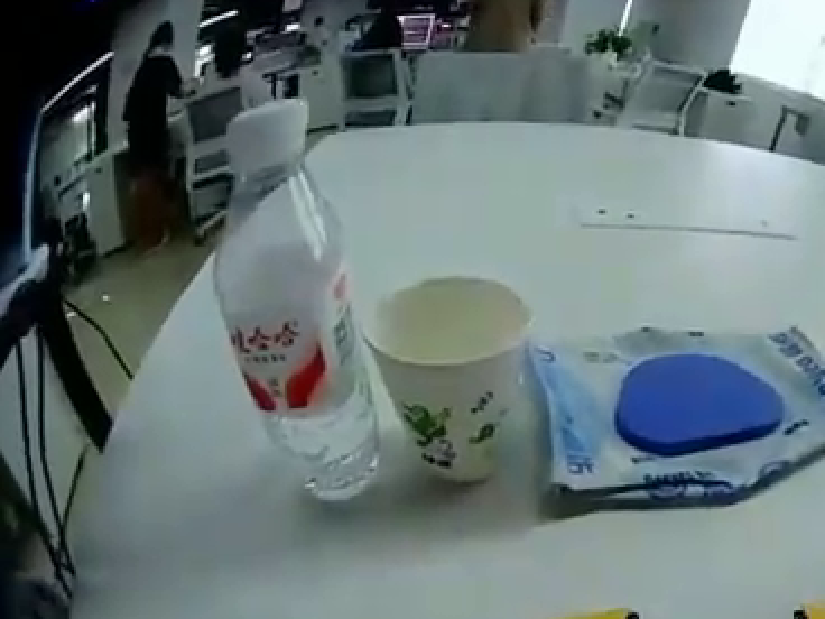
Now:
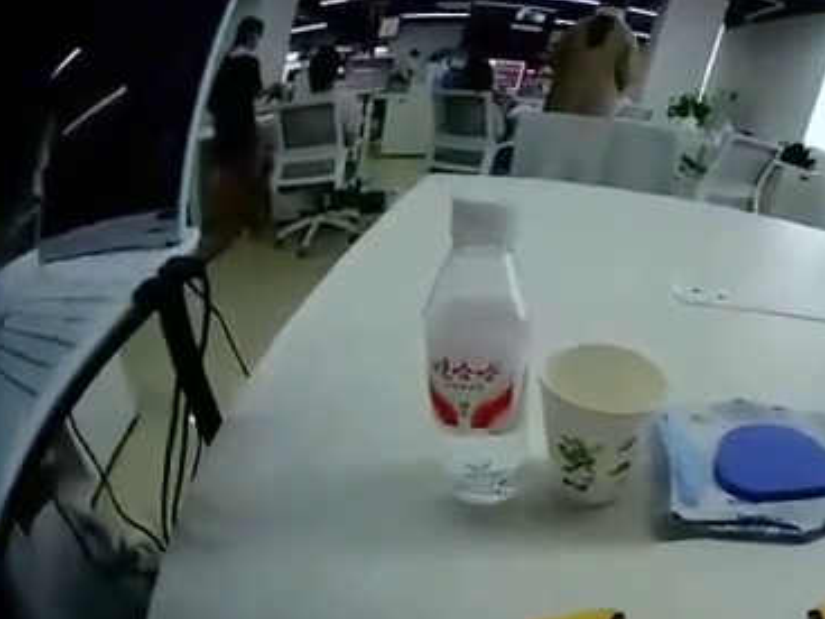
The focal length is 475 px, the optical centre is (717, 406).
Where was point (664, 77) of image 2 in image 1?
[582, 16]
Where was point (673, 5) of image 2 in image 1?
out of view
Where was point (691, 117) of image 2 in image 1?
[610, 51]
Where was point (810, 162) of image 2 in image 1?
[736, 87]
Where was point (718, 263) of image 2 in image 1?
[630, 184]
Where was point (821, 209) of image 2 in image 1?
[750, 133]
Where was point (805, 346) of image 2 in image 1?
[730, 263]
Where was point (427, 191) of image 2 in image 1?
[321, 154]
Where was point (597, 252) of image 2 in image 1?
[493, 186]
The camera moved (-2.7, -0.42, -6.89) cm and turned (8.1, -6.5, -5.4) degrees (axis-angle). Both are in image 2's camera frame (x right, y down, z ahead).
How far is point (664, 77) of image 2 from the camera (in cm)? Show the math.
Match in image 1: (582, 16)
Lens distortion: too large to triangulate
Depth ~ 476.2 cm
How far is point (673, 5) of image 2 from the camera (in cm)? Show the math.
Match in image 1: out of view, so can't triangulate
Depth ~ 420.5 cm
